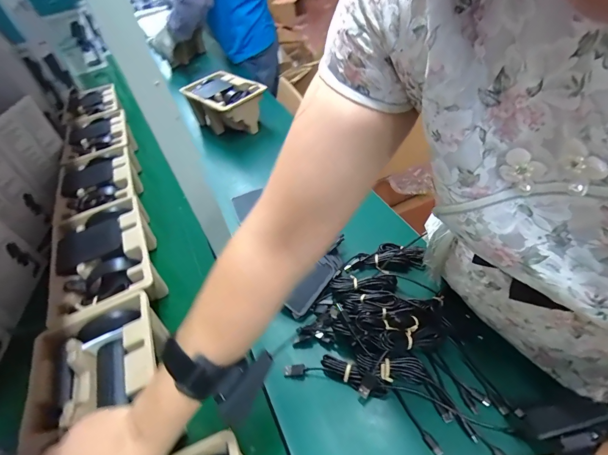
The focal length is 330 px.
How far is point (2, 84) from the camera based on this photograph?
86.4 centimetres

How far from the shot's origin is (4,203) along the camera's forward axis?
0.66 m

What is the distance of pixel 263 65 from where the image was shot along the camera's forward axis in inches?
50.10

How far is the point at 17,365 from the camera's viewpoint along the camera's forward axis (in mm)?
545

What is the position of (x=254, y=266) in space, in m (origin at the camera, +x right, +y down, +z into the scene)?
(-0.042, 0.033, 0.276)

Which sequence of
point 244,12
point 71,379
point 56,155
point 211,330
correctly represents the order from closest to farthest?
point 211,330 → point 71,379 → point 56,155 → point 244,12

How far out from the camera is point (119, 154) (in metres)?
0.73

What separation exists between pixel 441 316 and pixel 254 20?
3.912ft

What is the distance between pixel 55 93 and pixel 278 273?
1252mm

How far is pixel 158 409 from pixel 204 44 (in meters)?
1.52

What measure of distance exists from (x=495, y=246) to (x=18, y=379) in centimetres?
71.5

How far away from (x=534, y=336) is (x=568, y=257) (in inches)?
7.60

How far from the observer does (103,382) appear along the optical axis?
441 mm

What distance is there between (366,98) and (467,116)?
2.66 inches

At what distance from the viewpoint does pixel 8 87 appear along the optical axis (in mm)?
890

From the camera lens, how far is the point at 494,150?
0.20 meters

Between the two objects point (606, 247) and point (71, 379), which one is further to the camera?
point (71, 379)

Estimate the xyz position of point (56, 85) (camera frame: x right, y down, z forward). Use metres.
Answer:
(-0.832, -0.479, 1.098)

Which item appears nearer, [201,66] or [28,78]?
[28,78]

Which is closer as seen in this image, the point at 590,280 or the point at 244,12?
the point at 590,280

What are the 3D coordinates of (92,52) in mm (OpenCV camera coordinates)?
(-941, -779, 1453)

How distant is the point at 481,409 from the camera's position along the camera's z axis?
0.40 m

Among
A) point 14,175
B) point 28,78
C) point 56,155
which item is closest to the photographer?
point 14,175
